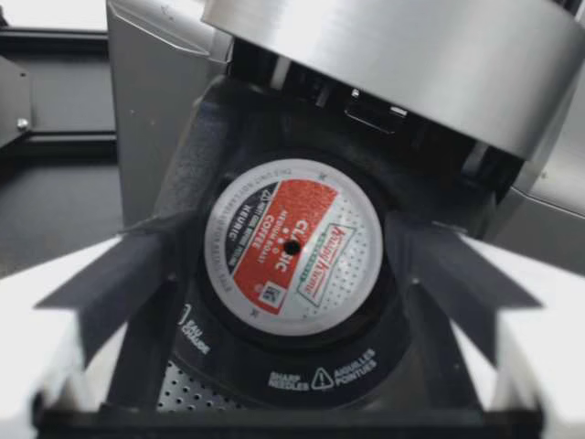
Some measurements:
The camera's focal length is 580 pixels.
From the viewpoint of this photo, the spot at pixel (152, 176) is 27.5 centimetres away.
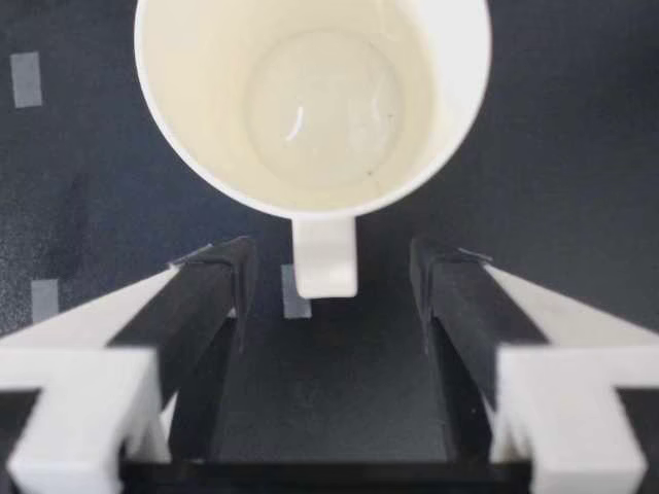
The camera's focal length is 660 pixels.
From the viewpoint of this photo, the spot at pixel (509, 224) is 23.0 centimetres away.
